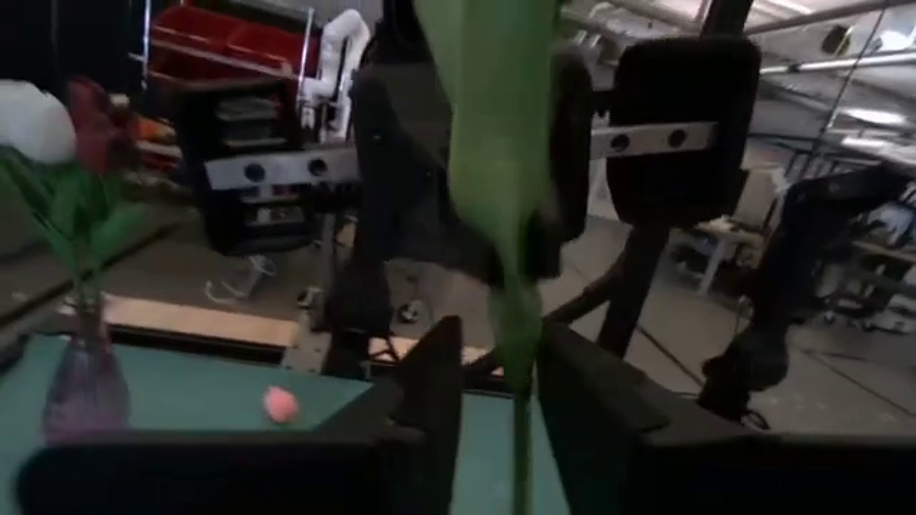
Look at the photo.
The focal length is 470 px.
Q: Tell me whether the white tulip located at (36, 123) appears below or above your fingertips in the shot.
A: Above
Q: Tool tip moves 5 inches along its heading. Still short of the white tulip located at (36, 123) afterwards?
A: Yes
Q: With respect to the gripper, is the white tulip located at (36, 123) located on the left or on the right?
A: Left!
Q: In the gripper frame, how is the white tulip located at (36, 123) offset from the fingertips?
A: Left by 11.9 inches, up by 1.5 inches, forward by 9.1 inches
